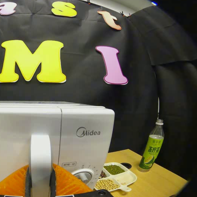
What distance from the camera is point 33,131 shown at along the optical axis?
3.93 inches

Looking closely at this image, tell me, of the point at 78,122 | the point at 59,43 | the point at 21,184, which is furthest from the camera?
the point at 59,43

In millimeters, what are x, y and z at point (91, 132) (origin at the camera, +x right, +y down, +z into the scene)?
(-6, 44, 132)

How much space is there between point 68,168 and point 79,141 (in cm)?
4.2

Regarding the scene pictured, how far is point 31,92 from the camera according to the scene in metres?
0.48

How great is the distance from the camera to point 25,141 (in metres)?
0.09

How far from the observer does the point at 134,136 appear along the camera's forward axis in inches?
28.54

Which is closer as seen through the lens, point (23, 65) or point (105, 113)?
point (105, 113)

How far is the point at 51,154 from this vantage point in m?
0.09

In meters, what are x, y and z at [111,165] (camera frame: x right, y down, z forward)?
(0.072, 0.255, 0.373)

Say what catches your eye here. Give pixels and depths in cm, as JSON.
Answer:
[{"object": "microwave door handle", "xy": [40, 160], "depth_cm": 8.3}]

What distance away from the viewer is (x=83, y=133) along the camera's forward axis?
12.7cm

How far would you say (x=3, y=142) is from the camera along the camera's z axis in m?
0.08

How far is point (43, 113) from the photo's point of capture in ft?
0.35

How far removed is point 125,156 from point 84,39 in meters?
0.73

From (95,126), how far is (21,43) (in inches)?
24.53

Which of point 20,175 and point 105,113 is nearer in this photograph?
point 20,175
